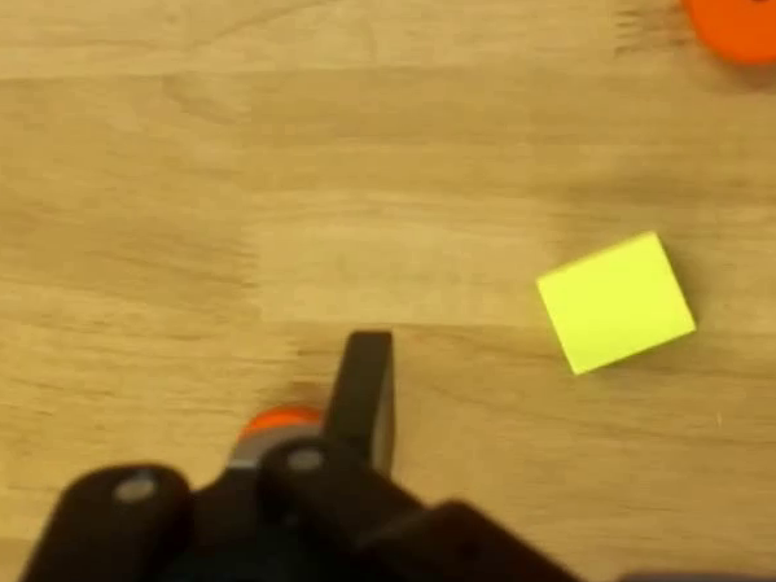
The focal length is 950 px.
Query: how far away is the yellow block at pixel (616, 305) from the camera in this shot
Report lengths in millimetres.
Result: 244 mm.
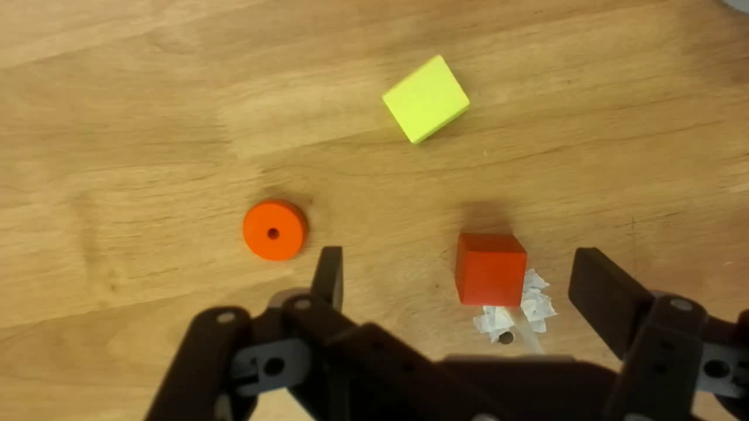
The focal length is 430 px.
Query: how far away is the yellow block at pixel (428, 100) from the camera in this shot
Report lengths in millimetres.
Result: 205 mm.
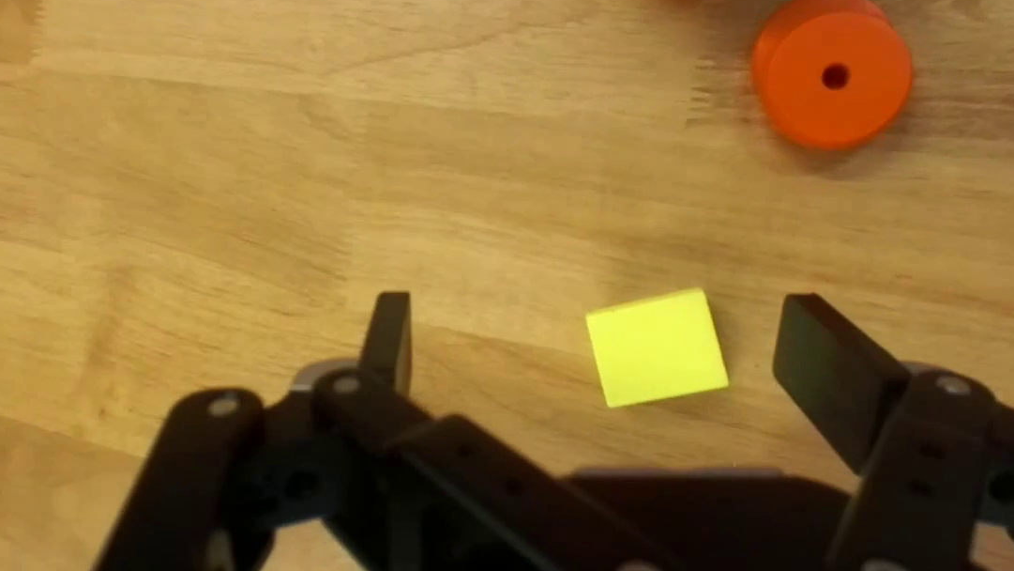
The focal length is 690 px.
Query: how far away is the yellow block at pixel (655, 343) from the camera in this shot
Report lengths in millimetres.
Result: 192 mm.
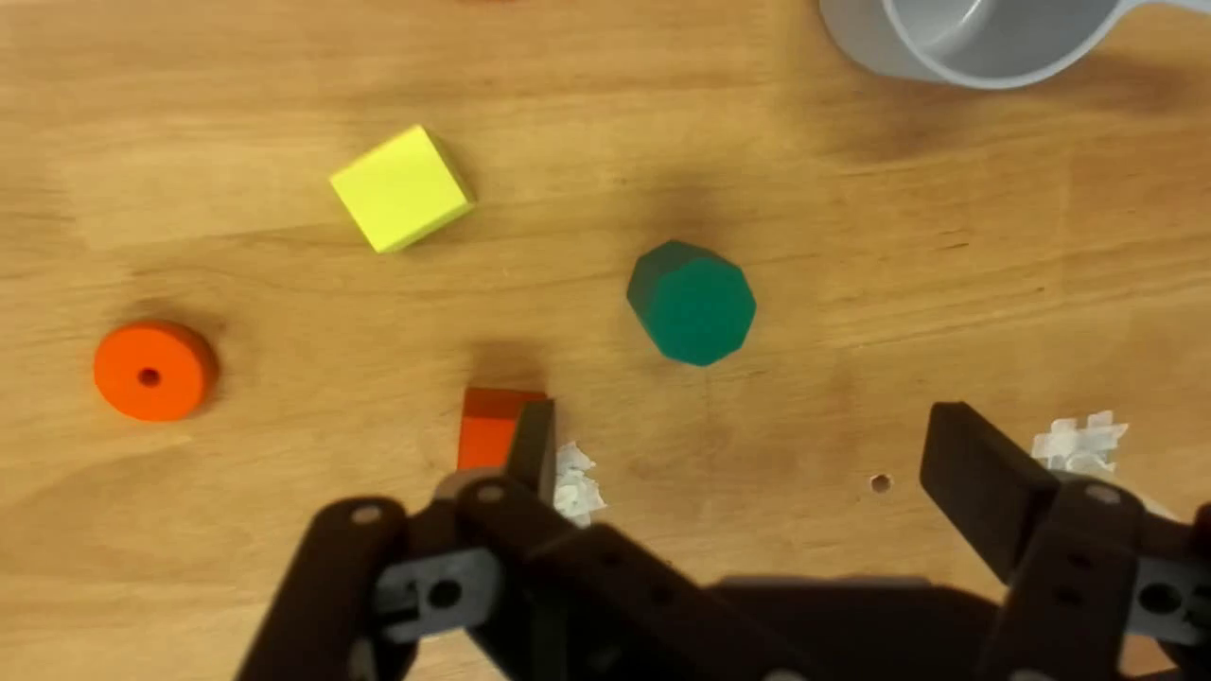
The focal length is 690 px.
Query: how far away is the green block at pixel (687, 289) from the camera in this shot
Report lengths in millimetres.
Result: 231 mm.
